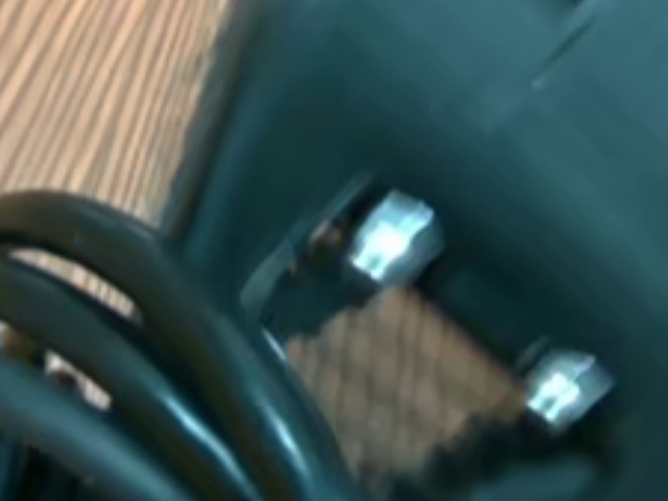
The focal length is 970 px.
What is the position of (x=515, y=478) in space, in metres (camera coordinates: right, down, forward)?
(0.018, 0.023, 0.094)

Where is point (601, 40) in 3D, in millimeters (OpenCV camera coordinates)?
(23, -18, 81)

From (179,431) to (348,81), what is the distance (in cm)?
3.3

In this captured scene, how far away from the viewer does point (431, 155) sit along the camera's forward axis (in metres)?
0.08

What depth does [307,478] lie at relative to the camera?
0.246 ft

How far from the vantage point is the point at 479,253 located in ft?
0.28

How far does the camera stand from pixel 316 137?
3.10 inches

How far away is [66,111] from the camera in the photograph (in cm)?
42.6

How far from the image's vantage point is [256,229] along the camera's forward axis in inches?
3.37

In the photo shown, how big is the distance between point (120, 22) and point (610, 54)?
39.8 cm

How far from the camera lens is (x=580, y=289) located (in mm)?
83

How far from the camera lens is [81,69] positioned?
17.19 inches

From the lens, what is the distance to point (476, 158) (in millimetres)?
77

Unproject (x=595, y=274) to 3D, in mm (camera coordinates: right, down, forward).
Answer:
(23, 2, 81)
